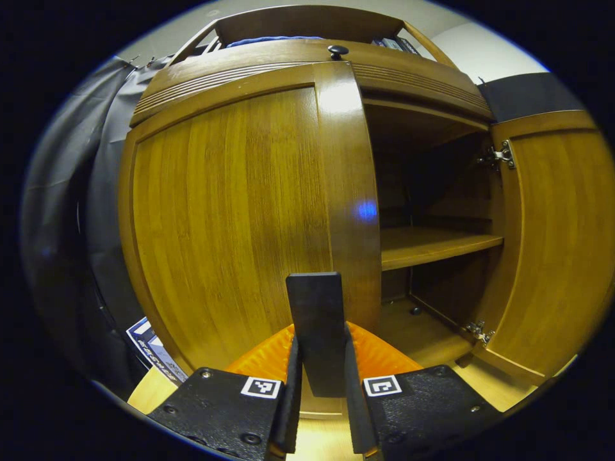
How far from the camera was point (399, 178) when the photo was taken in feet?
1.433

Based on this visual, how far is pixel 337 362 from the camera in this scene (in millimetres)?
104

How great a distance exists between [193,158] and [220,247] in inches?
3.19

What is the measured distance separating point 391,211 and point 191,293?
441mm

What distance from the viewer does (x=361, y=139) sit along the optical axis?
12.3 cm

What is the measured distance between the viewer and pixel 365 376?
0.065 metres

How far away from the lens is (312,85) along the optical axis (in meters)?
0.122

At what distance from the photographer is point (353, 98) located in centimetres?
11.9

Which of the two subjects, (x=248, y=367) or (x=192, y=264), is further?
(x=192, y=264)

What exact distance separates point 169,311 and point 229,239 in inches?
4.10

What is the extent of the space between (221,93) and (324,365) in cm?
24.2

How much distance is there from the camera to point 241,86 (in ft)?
0.398

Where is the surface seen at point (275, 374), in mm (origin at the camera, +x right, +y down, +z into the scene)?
(-16, 75, 72)

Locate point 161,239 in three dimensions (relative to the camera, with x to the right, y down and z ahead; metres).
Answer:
(-0.120, 0.007, 0.137)

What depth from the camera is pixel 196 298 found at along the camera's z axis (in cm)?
14.1

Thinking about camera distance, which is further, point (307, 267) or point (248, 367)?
point (307, 267)

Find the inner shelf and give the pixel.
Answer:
(433, 243)
